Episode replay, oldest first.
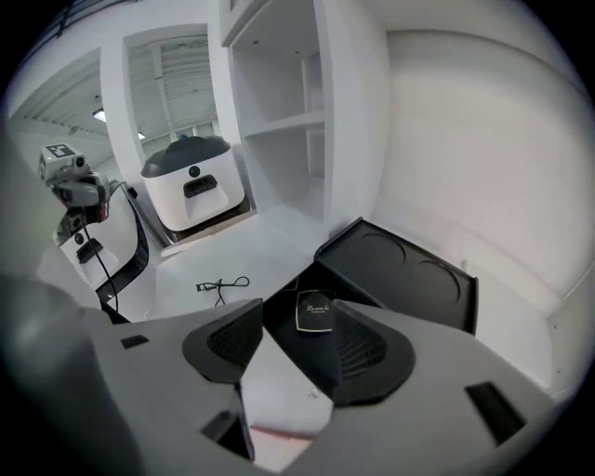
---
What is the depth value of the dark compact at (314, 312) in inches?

About 7.3 inches.

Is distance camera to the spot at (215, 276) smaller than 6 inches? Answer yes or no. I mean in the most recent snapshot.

No.

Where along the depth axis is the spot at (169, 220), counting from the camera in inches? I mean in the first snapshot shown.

About 22.3 inches.

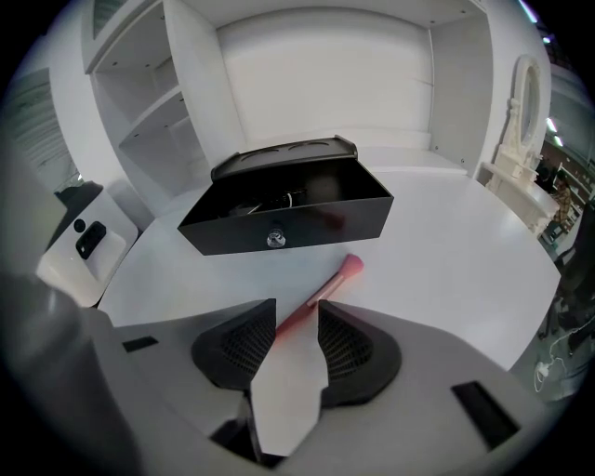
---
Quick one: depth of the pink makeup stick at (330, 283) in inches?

About 4.8 inches.

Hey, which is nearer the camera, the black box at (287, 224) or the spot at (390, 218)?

The black box at (287, 224).

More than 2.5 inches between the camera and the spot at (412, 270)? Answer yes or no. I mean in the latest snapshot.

Yes.

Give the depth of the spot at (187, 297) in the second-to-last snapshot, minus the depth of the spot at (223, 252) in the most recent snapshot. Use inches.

2.5 inches.

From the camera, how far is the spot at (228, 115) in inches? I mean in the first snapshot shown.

About 32.7 inches.

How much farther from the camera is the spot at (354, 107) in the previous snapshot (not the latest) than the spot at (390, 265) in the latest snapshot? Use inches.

0.8 inches.

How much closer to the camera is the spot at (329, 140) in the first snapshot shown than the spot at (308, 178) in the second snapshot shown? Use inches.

2.4 inches.

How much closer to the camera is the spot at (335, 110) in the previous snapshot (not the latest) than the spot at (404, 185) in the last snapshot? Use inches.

3.9 inches.

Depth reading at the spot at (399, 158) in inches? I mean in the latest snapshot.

About 12.5 inches.

